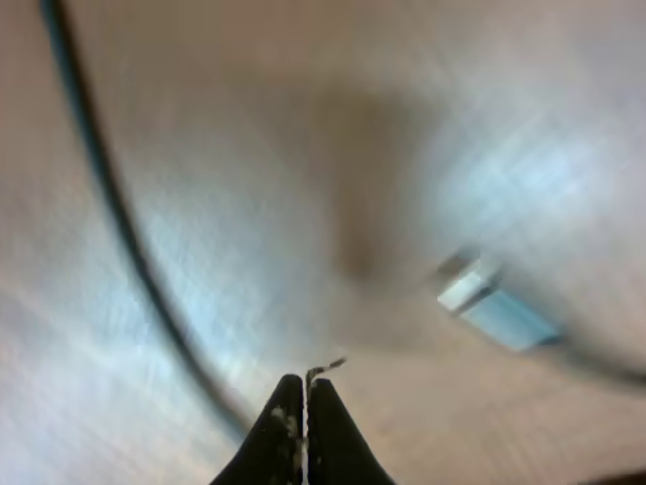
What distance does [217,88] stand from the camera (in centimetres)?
9.8

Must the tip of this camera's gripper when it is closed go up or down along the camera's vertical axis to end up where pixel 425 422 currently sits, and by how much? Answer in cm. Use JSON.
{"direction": "down", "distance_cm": 2.1}

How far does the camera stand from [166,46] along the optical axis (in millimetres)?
95

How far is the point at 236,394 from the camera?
5.25 inches

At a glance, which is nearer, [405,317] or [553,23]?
[553,23]

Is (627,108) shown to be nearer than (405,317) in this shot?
Yes

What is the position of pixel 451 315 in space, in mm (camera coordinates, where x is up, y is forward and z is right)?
(-20, 119, 35)

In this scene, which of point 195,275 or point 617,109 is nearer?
point 617,109

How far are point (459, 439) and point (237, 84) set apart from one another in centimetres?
12.1

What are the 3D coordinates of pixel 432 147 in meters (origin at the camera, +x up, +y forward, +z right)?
(0.022, 0.101, 0.025)

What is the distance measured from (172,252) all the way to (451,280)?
0.241ft

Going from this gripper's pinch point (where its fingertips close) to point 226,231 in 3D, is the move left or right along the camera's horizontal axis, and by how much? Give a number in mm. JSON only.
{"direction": "left", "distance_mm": 21}

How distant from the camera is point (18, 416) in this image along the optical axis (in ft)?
0.467

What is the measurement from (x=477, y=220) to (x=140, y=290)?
91 mm

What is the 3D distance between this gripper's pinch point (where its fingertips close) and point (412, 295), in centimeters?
4.0

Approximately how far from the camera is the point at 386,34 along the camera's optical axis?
9.2 cm

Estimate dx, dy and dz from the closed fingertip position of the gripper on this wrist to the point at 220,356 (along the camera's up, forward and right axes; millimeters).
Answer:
(0, 33, -26)

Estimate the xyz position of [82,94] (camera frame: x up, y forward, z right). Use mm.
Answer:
(34, 99, -56)

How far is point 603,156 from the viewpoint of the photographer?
0.100m

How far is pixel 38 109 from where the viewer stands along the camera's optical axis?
10.1 cm

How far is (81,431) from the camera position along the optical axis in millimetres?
143

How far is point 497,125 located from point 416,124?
1.8 cm

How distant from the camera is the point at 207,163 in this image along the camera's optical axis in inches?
4.13

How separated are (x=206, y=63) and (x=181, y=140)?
0.019m

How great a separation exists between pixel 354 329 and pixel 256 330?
0.028m
